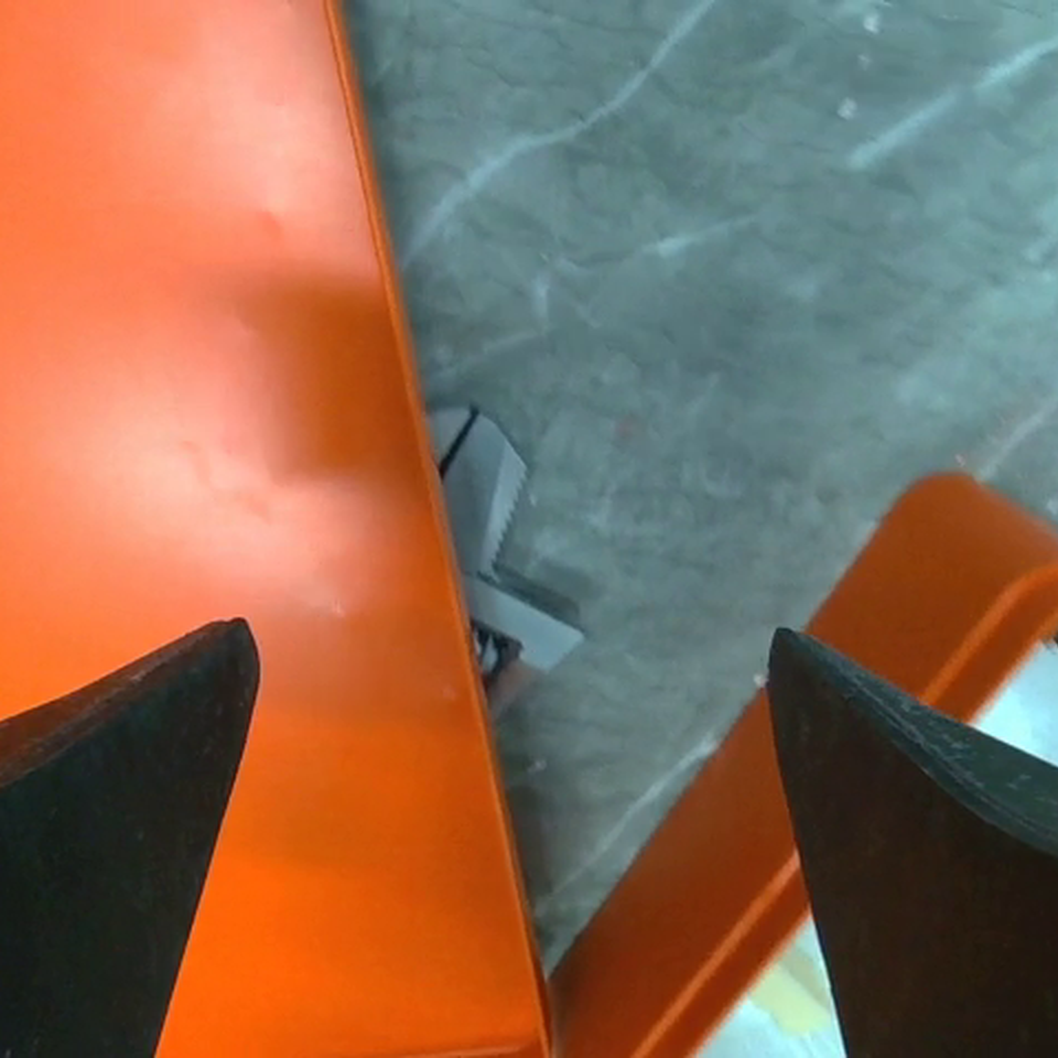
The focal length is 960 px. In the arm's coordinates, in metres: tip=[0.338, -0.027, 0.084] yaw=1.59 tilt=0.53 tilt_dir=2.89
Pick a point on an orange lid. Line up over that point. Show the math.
Orange lid: pixel (12, 331)
Where the gripper would land: (475, 509)
Error right in the image ≈ -0.089 m
Error up in the image ≈ 0.040 m
Image right, in the arm's axes = (cos(yaw), sin(yaw)) = (cos(1.59), sin(1.59)) = (-0.019, 1.000)
Image up, in the arm's axes = (-sin(yaw), cos(yaw)) = (-1.000, -0.019)
Move = error right × image right + error up × image up = -0.089 × (-0.019, 1.000) + 0.040 × (-1.000, -0.019) = (-0.038, -0.090) m
Target = tip + move = (0.338, -0.027) + (-0.038, -0.090) = (0.300, -0.117) m
Length of the move = √((-0.038)² + (-0.090)²) = 0.098 m
Lined up before moving (within 0.02 m)? 0.098 ≥ 0.02, so no
